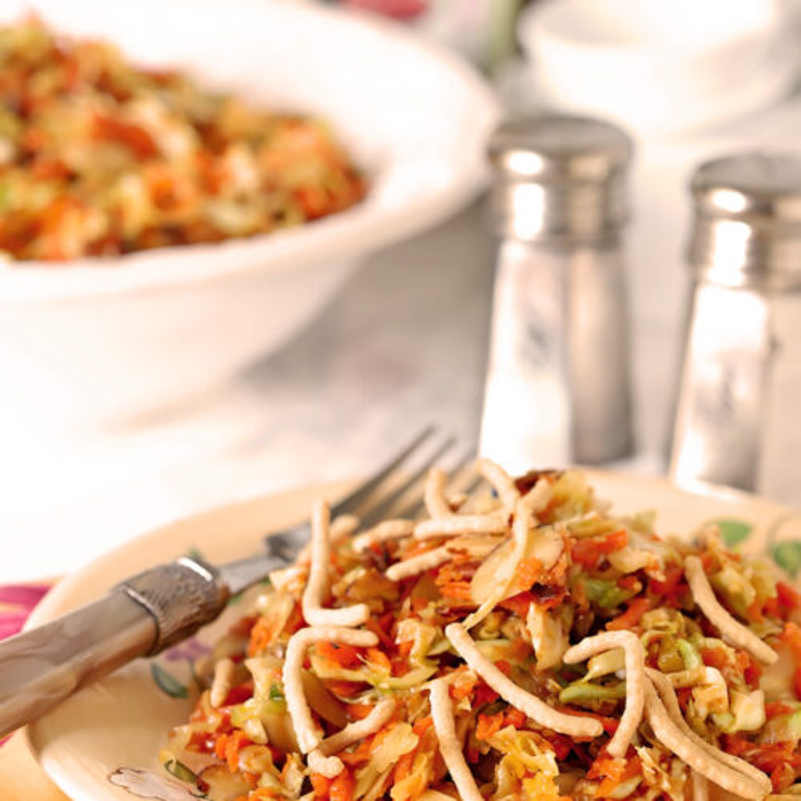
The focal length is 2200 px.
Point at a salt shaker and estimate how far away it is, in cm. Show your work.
Position in the image: (559, 295)
Endpoints: (556, 465), (559, 116)
Size in the image = √((559 − 556)² + (465 − 116)²) = 349 px
True size ≈ 9.8 cm
Depth = focal length × true size ÷ size in the image = 2200 × 9.8 ÷ 349 = 61.8 cm
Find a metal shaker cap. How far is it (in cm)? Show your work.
Position in the image: (558, 178)
Endpoints: (492, 186), (625, 172)
Size in the image = √((625 − 492)² + (186 − 172)²) = 134 px
True size ≈ 3.6 cm
Depth = focal length × true size ÷ size in the image = 2200 × 3.6 ÷ 134 = 59.1 cm
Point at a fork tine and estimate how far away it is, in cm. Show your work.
Position in the image: (382, 474)
Endpoints: (332, 515), (436, 426)
Size in the image = √((436 − 332)² + (515 − 426)²) = 137 px
True size ≈ 3.2 cm
Depth = focal length × true size ÷ size in the image = 2200 × 3.2 ÷ 137 = 51.4 cm
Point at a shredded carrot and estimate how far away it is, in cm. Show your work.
Position in the image: (598, 547)
Endpoints: (572, 556), (627, 535)
Size in the image = √((627 − 572)² + (556 − 535)²) = 59 px
True size ≈ 1.2 cm
Depth = focal length × true size ÷ size in the image = 2200 × 1.2 ÷ 59 = 44.7 cm
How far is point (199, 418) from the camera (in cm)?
65.6
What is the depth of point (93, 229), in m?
0.643
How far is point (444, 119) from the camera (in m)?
0.715
